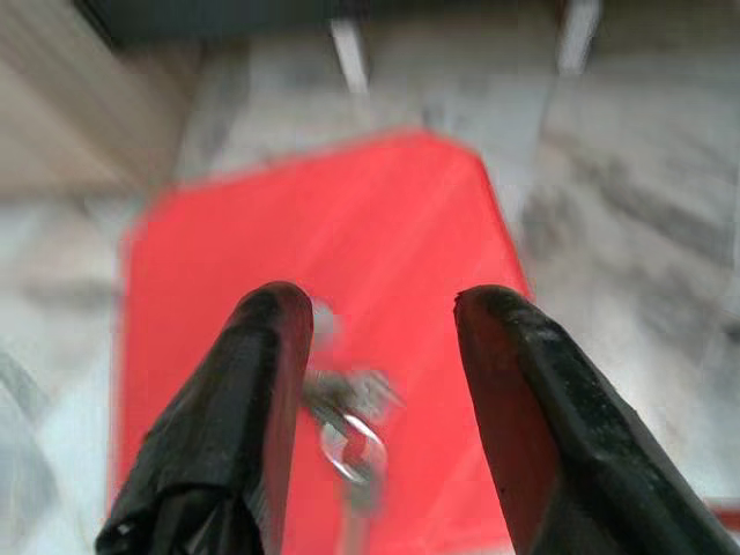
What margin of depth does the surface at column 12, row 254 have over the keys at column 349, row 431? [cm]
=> approx. 67.1cm
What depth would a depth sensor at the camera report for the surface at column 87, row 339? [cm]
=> approx. 82.1cm
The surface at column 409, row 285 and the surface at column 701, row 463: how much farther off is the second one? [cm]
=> approx. 31.0cm
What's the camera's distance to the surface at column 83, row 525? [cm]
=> approx. 69.5cm
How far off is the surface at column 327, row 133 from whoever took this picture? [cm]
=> approx. 89.9cm
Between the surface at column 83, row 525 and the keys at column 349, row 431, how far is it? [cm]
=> approx. 67.9cm
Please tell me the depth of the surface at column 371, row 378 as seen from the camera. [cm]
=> approx. 25.6cm
